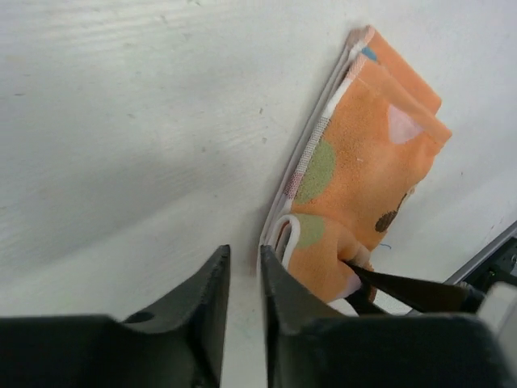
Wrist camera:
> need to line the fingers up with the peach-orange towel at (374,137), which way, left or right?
right
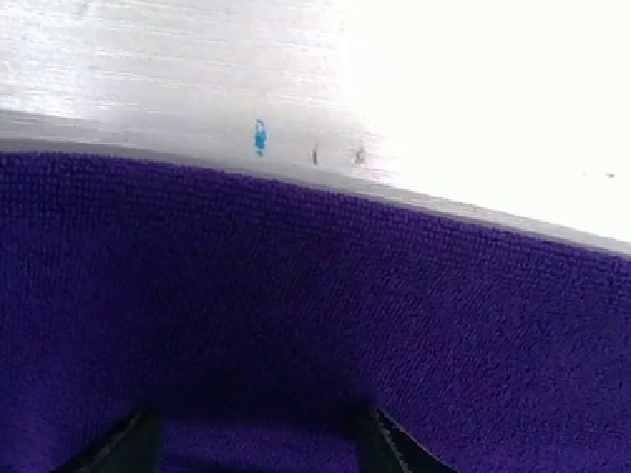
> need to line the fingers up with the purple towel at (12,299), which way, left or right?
left
